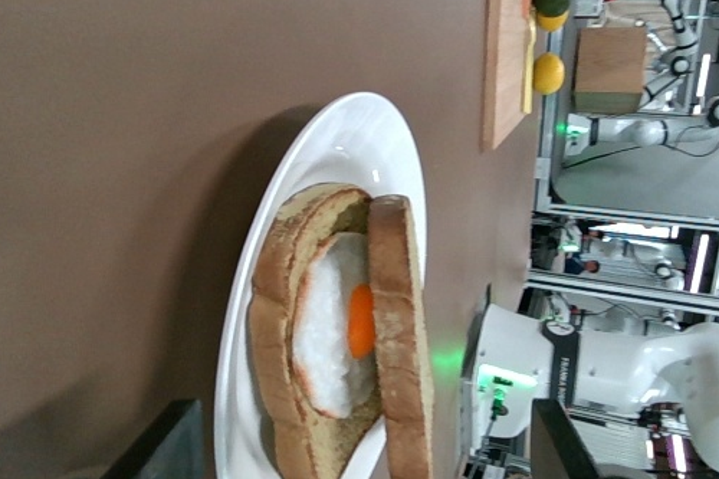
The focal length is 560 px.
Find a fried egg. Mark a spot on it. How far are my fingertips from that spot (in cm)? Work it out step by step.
Where the fingertips would meet: at (368, 411), depth ≈ 16.4 cm
Fried egg: at (348, 325), depth ≈ 25.9 cm
Forward = object depth - fingertip depth = 25.9 - 16.4 = 9.5 cm
Right of the fingertips ≈ -1.5 cm
Down from the fingertips ≈ -0.4 cm
Total distance = sqrt(forward^2 + right^2 + down^2) = sqrt(9.5^2 + (-1.5)^2 + (-0.4)^2) = 9.6 cm
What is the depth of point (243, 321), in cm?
22.4
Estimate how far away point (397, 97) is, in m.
0.40
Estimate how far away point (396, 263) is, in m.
0.25
